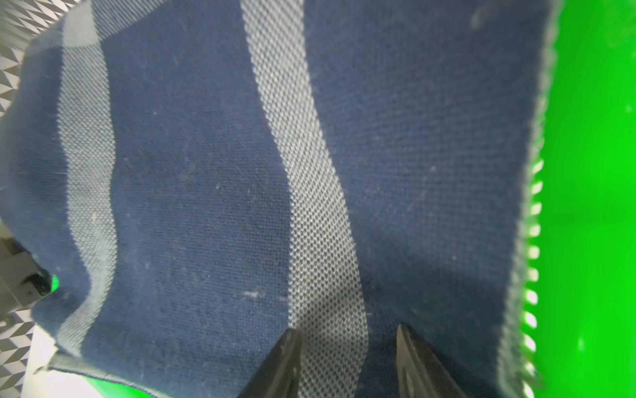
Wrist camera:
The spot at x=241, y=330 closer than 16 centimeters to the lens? yep
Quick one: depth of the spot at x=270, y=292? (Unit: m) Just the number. 0.103
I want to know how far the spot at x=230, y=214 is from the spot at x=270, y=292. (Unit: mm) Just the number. 38
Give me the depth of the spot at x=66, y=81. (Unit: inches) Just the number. 4.4
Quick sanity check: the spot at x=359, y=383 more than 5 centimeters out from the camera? yep
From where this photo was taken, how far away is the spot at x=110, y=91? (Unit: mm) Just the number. 109
